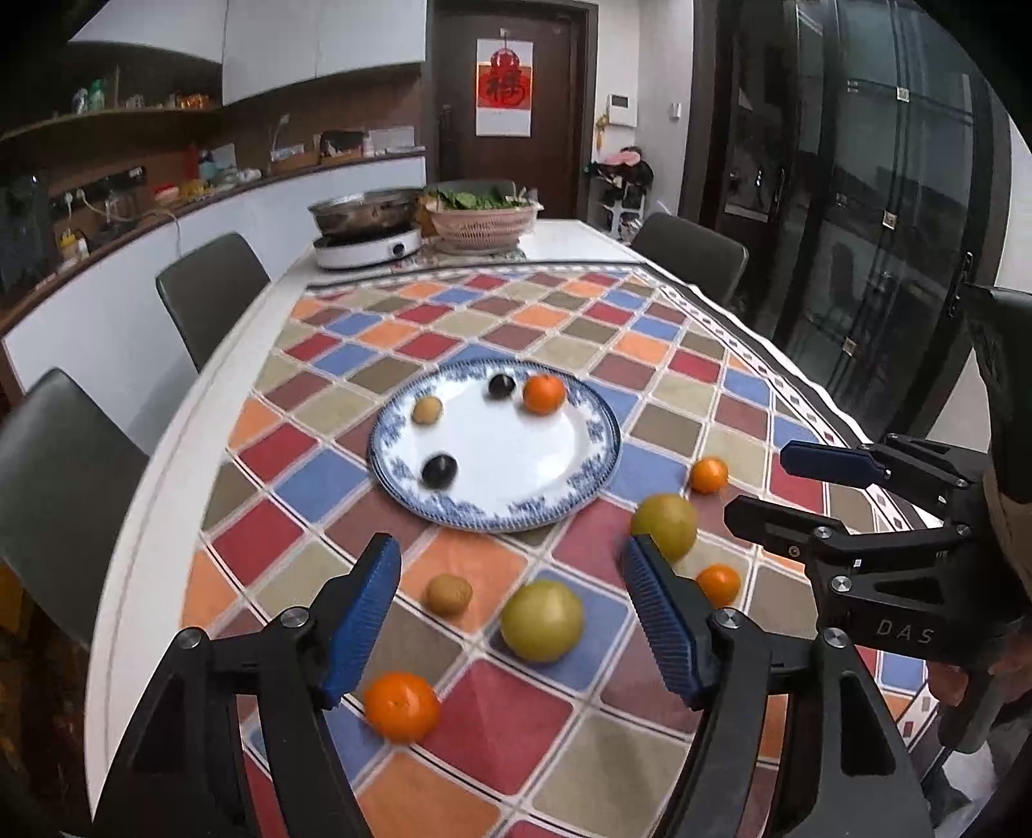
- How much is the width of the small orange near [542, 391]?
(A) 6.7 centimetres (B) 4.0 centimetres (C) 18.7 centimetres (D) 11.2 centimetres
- (B) 4.0 centimetres
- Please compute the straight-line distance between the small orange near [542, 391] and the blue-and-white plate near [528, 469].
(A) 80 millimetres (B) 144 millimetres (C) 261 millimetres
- (A) 80 millimetres
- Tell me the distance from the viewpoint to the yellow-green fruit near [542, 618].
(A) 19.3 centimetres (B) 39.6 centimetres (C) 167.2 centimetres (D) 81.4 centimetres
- (A) 19.3 centimetres
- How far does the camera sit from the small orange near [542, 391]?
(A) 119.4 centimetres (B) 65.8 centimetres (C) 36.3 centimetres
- (C) 36.3 centimetres
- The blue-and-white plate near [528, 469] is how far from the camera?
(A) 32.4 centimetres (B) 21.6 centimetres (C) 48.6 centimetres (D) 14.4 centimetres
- (A) 32.4 centimetres
